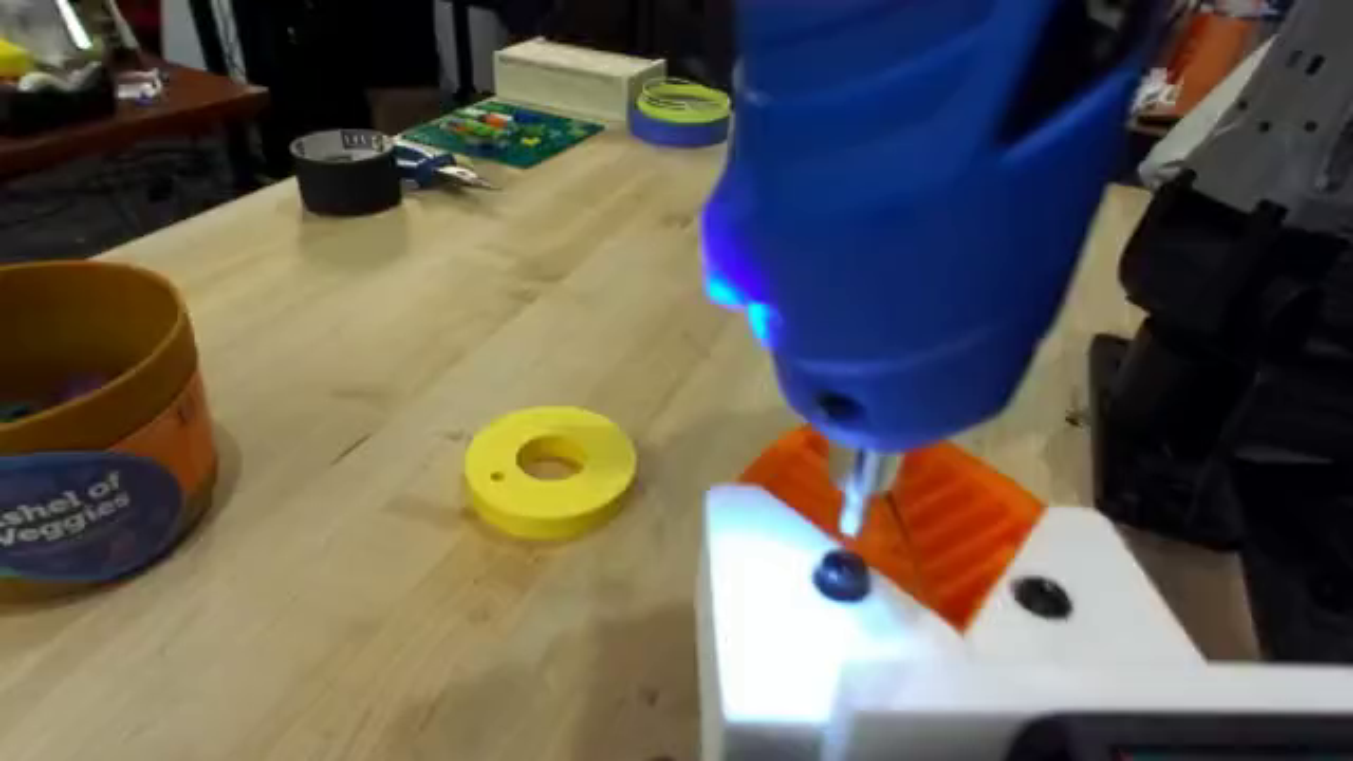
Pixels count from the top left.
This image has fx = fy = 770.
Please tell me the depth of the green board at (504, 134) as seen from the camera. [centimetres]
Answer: 85.1 centimetres.
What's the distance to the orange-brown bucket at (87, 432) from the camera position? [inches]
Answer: 11.5 inches.
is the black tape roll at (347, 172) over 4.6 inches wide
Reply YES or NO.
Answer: NO.
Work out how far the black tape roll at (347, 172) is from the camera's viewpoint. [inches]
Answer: 25.5 inches.
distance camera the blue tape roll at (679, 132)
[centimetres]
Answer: 85.7 centimetres.
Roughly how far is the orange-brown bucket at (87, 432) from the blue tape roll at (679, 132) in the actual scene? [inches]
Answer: 26.8 inches.
